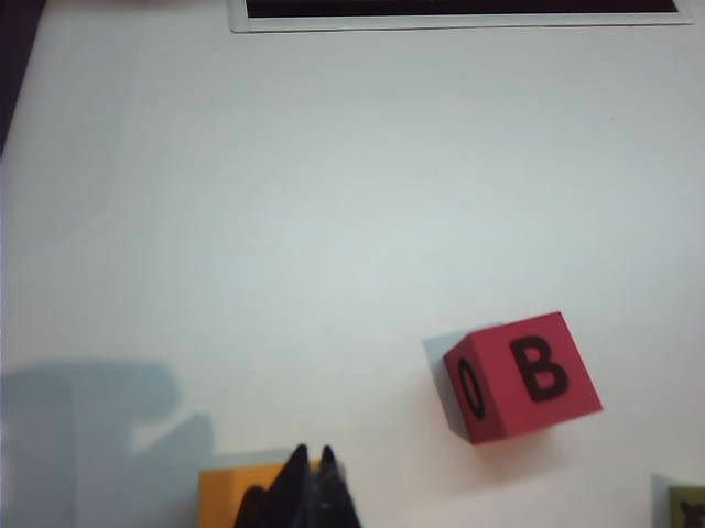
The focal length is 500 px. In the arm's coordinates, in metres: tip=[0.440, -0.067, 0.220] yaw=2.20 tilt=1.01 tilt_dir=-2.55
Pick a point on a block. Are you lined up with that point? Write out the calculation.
Block: at (520, 380)
Going straight down, the gripper lands at: (313, 510)
Offset right in the picture ~ 0.094 m
Offset up in the picture ~ 0.056 m
Picture right, in the arm's axes = (cos(yaw), sin(yaw)) = (cos(2.20), sin(2.20)) = (-0.589, 0.808)
Picture up, in the arm's axes = (-sin(yaw), cos(yaw)) = (-0.808, -0.589)
Move = offset right * picture right + offset up * picture up = 0.094 * (-0.589, 0.808) + 0.056 * (-0.808, -0.589) = (-0.101, 0.043) m
Target = tip + move = (0.440, -0.067) + (-0.101, 0.043) = (0.339, -0.024) m
Distance to move = sqrt((-0.101)**2 + 0.043**2) = 0.110 m
Lined up (within 0.02 m)? 0.110 >= 0.02, so no
